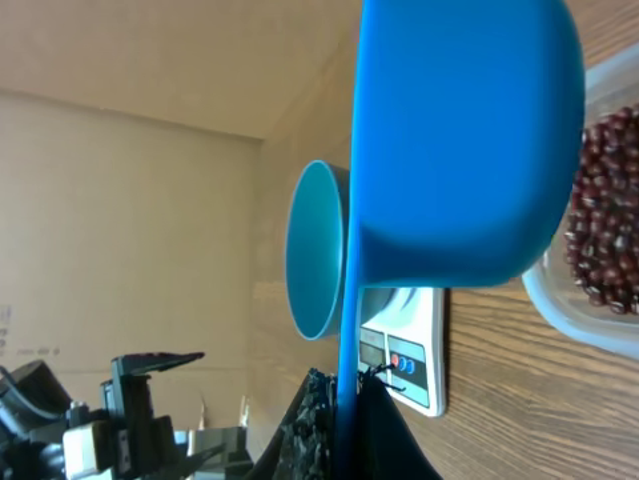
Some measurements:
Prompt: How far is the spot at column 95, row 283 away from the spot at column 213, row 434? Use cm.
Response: ~48.5 centimeters.

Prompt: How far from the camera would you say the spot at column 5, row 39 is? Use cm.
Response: ~74.8 centimeters.

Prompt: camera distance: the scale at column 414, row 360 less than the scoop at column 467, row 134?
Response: Nope.

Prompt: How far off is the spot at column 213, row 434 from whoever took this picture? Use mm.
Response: ~1153 millimeters.

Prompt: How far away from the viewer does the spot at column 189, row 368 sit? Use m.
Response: ~1.141 meters.

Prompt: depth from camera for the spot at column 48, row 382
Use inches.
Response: ~18.6 inches.

